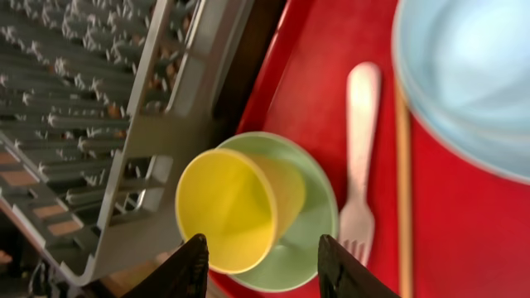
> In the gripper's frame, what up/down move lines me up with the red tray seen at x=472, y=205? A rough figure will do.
down: 0.04 m
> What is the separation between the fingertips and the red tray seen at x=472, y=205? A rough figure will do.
0.17 m
